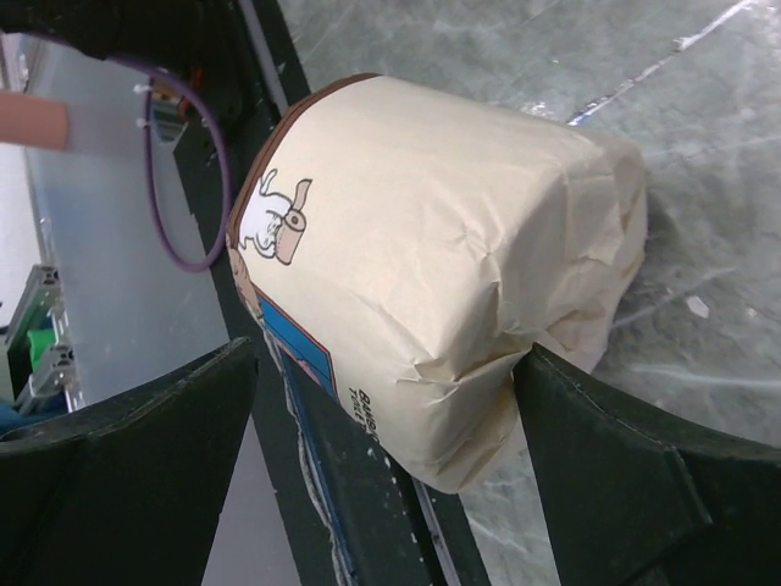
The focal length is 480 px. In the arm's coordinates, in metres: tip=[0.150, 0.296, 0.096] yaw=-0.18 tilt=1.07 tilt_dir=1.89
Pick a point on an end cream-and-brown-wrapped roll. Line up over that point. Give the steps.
End cream-and-brown-wrapped roll: pixel (421, 232)
Going straight down, the gripper lands at: (382, 350)
Gap right in the image ≈ 0.030 m
Gap up in the image ≈ 0.032 m
Image right, in the arm's axes = (cos(yaw), sin(yaw)) = (cos(-0.18), sin(-0.18)) = (0.984, -0.179)
Image up, in the arm's axes = (-sin(yaw), cos(yaw)) = (0.179, 0.984)
Move = gap right × image right + gap up × image up = 0.030 × (0.984, -0.179) + 0.032 × (0.179, 0.984) = (0.035, 0.026) m
New position = tip + move = (0.150, 0.296) + (0.035, 0.026) = (0.185, 0.322) m
Length of the move = √(0.035² + 0.026²) = 0.044 m
Lined up before the move (within 0.02 m)? 0.044 ≥ 0.02, so no
